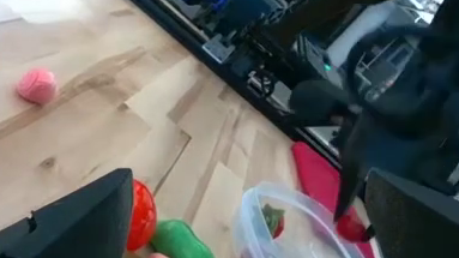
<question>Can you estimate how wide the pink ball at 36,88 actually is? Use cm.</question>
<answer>3.4 cm or so.</answer>
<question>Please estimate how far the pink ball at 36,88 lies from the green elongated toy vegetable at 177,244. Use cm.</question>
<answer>19.5 cm</answer>
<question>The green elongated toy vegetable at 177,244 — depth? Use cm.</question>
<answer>Close to 32.4 cm.</answer>
